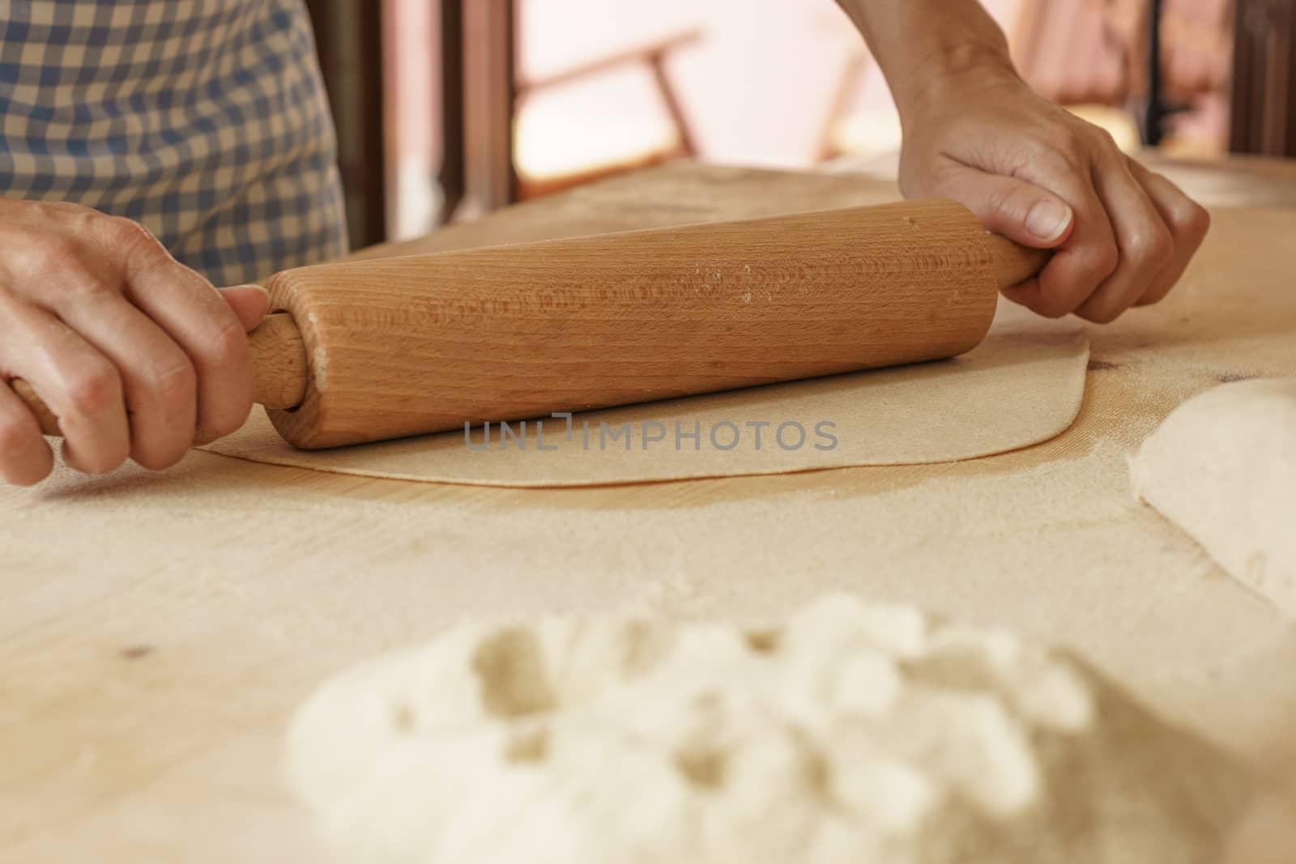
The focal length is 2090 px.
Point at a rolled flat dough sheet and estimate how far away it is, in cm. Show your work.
Location: (730, 423)
Endpoints: (211, 449), (1080, 385)
Apparent span = √((1080 - 211)² + (449 - 385)²) = 871 px
True span ≈ 28.8 cm
Distance from the camera = focal length × true span / apparent span = 2090 × 28.8 / 871 = 69.1 cm
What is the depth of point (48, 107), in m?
0.83
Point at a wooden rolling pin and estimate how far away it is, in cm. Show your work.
Location: (621, 317)
Endpoints: (30, 395), (1041, 263)
Apparent span = √((1041 - 30)² + (395 - 263)²) = 1020 px
True span ≈ 34.0 cm
Distance from the camera = focal length × true span / apparent span = 2090 × 34.0 / 1020 = 69.7 cm
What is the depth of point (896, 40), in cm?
89.5
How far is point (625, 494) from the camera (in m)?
0.63
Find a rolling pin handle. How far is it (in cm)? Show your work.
Location: (266, 364)
Endpoints: (30, 408), (304, 356)
Apparent span = √((304 - 30)² + (408 - 356)²) = 279 px
True span ≈ 8.8 cm
Distance from the camera = focal length × true span / apparent span = 2090 × 8.8 / 279 = 65.9 cm
